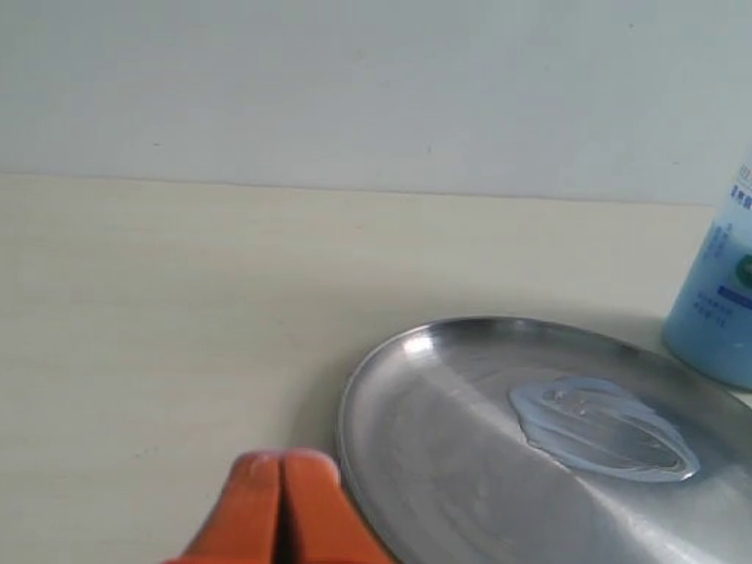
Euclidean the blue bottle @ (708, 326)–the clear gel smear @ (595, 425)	0.116 m
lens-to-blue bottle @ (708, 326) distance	0.470 m
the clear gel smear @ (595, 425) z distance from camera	0.427 m
